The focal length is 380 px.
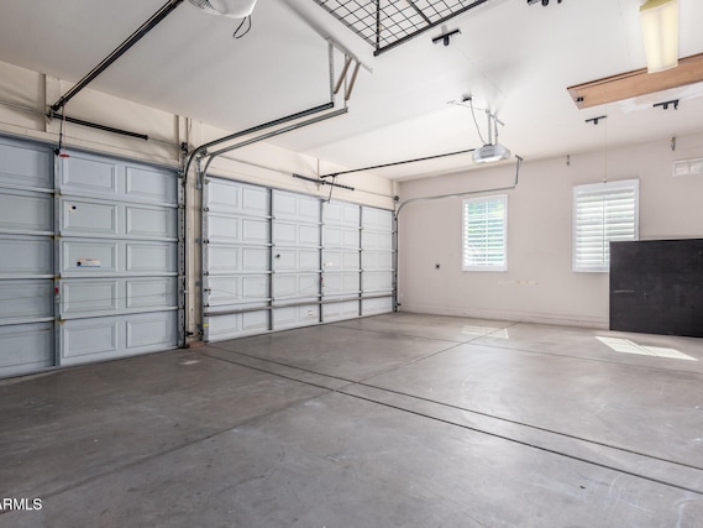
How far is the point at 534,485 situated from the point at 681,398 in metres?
2.25

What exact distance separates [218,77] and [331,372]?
3.49m

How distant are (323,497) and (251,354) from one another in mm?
3270

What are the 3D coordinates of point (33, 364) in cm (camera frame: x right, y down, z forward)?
(-345, 109, 412)

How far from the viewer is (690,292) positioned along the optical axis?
19.7 ft

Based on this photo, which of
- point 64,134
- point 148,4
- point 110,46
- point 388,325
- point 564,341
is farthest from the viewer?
point 388,325

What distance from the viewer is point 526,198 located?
7.67m

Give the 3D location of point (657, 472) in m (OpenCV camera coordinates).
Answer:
(1.70, 1.16, 2.12)

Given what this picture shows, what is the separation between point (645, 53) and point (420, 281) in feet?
20.6

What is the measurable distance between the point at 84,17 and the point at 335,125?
3.17m

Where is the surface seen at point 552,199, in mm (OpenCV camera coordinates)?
(3890, -1239, 7366)

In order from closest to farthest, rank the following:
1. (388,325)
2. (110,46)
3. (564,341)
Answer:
(110,46) → (564,341) → (388,325)

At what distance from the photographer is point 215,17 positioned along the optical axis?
10.5 ft

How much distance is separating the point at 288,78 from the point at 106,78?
6.71 ft

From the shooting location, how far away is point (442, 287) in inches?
346

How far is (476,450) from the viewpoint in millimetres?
2386

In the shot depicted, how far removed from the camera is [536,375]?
13.0ft

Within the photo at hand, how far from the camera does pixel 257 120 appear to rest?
18.1 ft

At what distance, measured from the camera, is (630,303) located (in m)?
6.47

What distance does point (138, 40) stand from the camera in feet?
10.8

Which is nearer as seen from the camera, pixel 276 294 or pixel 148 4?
pixel 148 4

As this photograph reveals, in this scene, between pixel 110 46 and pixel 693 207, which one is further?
pixel 693 207

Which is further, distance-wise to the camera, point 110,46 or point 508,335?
point 508,335
